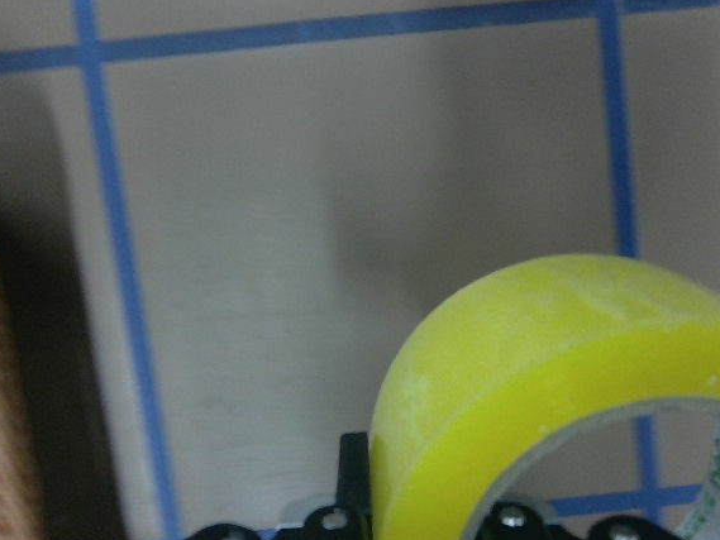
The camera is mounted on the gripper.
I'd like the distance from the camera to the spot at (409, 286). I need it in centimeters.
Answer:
28.1 centimeters
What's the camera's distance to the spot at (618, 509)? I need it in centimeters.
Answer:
29.5 centimeters
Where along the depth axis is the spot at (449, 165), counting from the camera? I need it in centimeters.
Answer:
27.4 centimeters
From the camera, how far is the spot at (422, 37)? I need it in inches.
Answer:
10.5 inches
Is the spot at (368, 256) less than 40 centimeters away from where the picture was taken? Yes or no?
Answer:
yes
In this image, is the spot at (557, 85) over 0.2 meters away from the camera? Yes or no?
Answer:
yes
